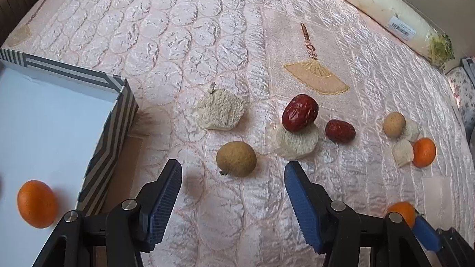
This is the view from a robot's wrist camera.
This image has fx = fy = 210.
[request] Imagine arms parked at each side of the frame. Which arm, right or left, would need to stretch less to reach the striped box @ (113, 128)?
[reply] left
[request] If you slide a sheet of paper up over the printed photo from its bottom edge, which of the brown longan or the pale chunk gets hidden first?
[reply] the brown longan
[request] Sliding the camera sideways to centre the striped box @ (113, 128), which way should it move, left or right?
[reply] left
